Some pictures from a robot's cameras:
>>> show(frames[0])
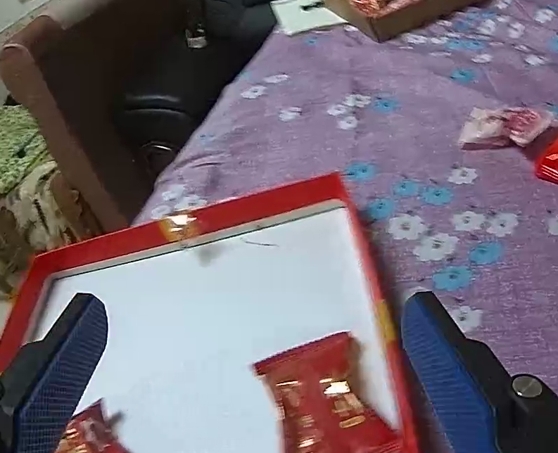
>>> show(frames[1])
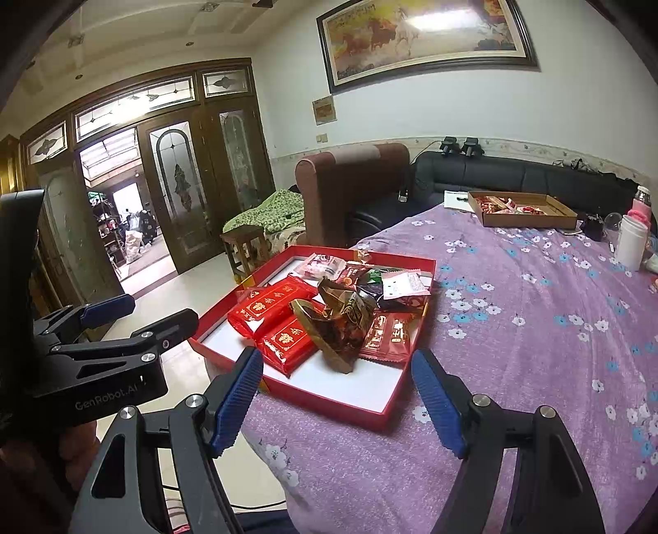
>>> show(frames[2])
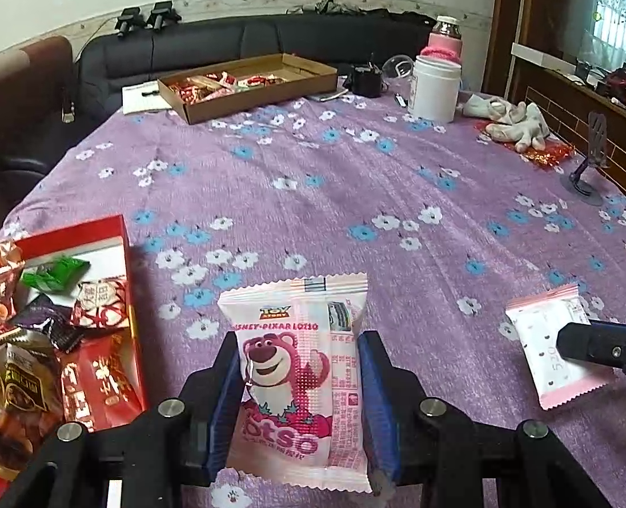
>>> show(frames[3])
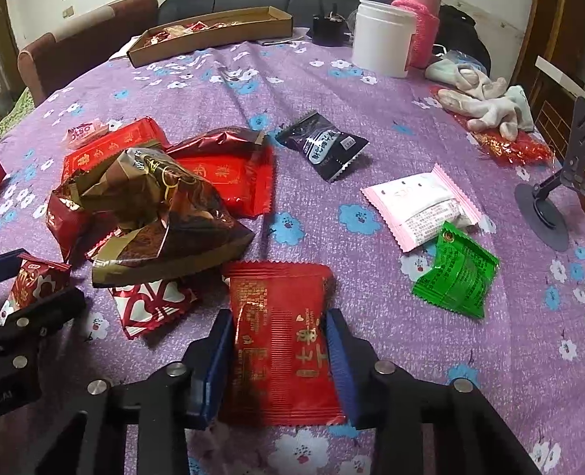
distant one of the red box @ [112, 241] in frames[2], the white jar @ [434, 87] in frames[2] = the white jar
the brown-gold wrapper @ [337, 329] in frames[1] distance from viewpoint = 23.0 centimetres
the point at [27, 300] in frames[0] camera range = 30.1 centimetres
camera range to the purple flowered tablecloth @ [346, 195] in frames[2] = 35.7 centimetres
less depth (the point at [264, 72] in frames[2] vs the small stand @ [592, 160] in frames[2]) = the small stand @ [592, 160] in frames[2]
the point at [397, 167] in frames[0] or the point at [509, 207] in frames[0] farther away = the point at [397, 167] in frames[0]
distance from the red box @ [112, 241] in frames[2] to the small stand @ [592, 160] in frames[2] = 59.8 centimetres
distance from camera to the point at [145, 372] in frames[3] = 10.5 centimetres
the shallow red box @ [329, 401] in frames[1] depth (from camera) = 18.3 centimetres
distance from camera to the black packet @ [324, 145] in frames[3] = 18.2 centimetres
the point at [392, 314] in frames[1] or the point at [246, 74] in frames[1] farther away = the point at [246, 74] in frames[1]
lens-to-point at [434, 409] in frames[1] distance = 8.3 centimetres
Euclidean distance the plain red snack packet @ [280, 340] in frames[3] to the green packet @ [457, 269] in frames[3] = 9.4 centimetres
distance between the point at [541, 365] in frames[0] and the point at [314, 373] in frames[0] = 11.5 centimetres
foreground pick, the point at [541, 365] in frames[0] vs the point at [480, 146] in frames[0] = the point at [541, 365] in frames[0]
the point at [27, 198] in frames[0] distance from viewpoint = 148.1 centimetres
